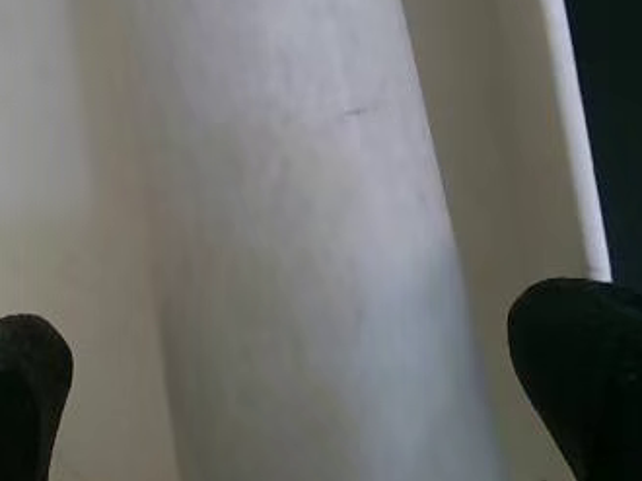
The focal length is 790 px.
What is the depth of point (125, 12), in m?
0.11
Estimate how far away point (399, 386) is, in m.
0.09
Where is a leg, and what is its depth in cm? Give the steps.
Pixel: (296, 238)
Endpoints: (161, 246), (440, 186)
Apparent span = √((440 − 161)² + (246 − 186)²) = 285 px
True span ≈ 3.6 cm
Depth = focal length × true span / apparent span = 790 × 3.6 / 285 = 10.0 cm
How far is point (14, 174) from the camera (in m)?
0.14
